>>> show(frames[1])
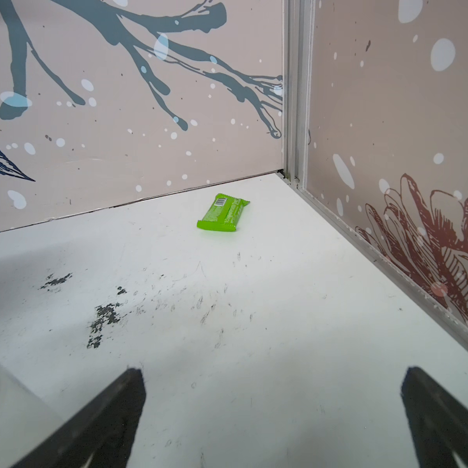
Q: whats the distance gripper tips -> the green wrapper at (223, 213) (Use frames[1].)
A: 29.1 cm.
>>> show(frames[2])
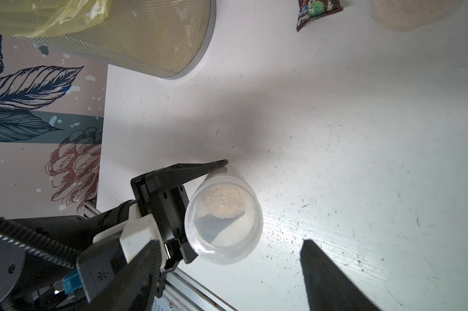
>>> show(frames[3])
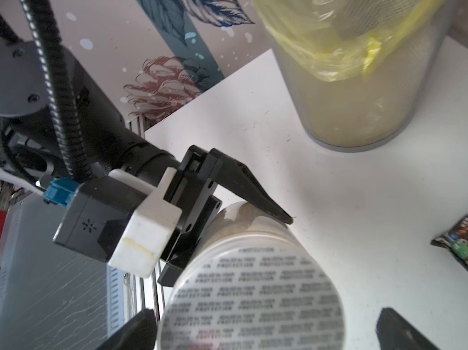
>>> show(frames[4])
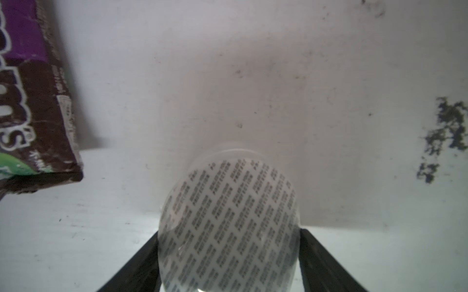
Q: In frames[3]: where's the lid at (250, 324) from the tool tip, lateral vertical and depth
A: 0.8 cm to the left; 0.4 cm down; 0.1 cm forward.
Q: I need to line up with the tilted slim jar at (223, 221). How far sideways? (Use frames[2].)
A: 0.6 cm to the left.
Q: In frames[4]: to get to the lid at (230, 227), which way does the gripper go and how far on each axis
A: 0.1 cm to the left; 2.4 cm up; 1.3 cm back.
